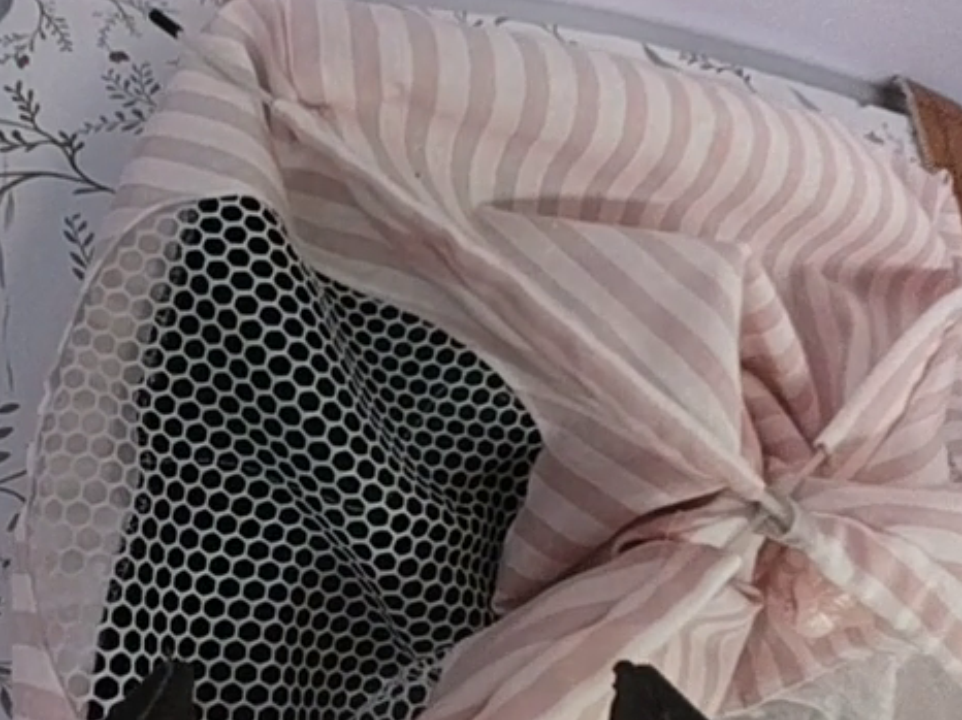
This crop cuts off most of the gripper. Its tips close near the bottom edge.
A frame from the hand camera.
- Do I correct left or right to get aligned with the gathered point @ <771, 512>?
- Right, that's it.
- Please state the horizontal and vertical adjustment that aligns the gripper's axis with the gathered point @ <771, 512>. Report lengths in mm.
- It's 100 millimeters right and 27 millimeters down in the gripper's frame.
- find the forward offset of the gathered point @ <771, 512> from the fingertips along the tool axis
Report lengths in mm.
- I'd say 73 millimeters.
